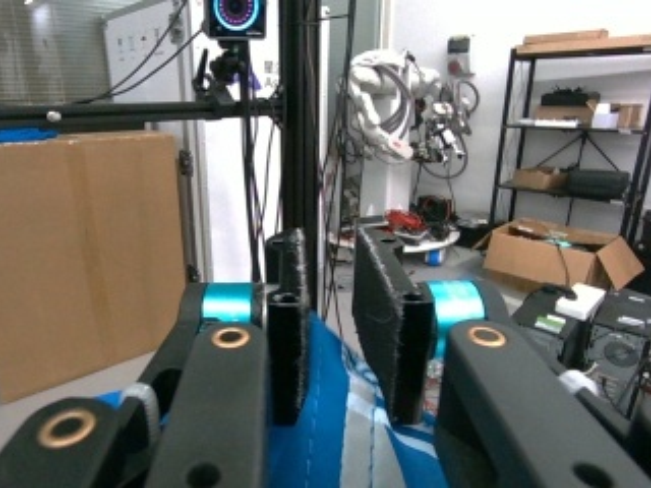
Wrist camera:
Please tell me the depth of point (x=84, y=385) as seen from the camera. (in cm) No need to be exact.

159 centimeters from the camera.

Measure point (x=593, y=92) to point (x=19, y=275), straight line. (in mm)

approx 2938 millimeters

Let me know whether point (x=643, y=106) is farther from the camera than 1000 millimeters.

yes

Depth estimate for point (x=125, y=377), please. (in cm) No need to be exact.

Around 164 centimeters.

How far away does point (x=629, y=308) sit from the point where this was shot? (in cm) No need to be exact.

I'd estimate 155 centimeters.

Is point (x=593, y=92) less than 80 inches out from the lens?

no

